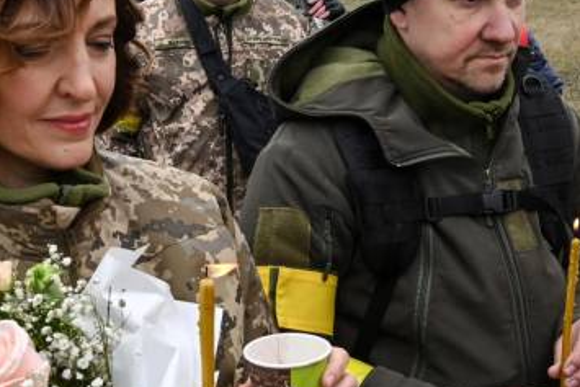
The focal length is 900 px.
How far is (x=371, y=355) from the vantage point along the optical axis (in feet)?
7.60

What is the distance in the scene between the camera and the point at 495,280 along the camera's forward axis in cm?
229

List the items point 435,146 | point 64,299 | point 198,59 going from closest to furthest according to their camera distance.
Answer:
point 64,299 < point 435,146 < point 198,59

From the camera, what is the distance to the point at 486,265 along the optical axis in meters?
2.29

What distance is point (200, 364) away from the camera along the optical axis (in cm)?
141

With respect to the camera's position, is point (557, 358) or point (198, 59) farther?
point (198, 59)

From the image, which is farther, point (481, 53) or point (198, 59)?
point (198, 59)

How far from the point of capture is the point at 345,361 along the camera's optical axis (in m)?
1.67

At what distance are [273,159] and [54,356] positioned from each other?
3.56ft

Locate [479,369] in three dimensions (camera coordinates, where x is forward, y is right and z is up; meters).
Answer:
(2.30, 0.47, -0.44)

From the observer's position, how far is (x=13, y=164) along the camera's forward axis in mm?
1717

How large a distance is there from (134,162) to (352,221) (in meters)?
0.59

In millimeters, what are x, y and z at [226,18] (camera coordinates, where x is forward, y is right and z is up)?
(5345, -386, 1049)

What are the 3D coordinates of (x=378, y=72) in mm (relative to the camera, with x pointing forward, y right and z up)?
(2471, 237, 331)

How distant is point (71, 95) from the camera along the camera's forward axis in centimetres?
163

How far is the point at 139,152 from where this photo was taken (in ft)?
16.7

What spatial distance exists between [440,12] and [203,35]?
2921 mm

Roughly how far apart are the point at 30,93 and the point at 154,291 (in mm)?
454

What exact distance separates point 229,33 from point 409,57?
3.03m

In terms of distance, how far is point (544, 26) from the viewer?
19.8m

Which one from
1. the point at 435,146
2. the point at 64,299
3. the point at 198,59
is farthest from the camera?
the point at 198,59

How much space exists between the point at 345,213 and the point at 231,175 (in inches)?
113

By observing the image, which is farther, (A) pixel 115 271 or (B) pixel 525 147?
(B) pixel 525 147
